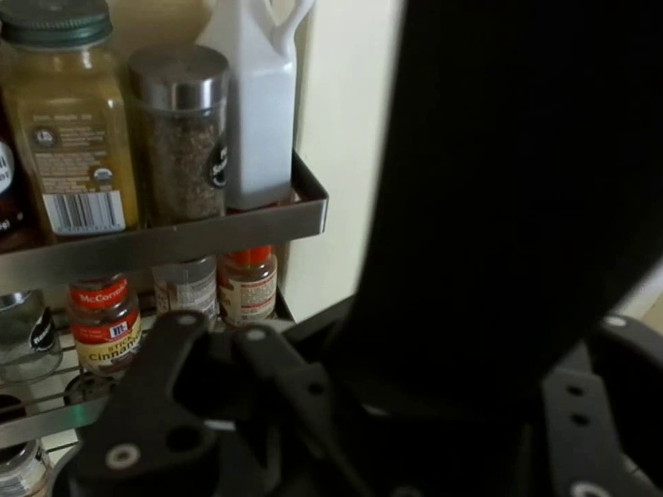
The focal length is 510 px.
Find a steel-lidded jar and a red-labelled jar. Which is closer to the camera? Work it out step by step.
Steel-lidded jar: at (177, 152), depth ≈ 23.2 cm
Red-labelled jar: at (106, 331), depth ≈ 31.7 cm
Comparison: 23.2 < 31.7
Closer: steel-lidded jar
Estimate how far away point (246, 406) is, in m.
0.118
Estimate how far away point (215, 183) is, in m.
0.252
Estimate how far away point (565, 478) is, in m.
0.072
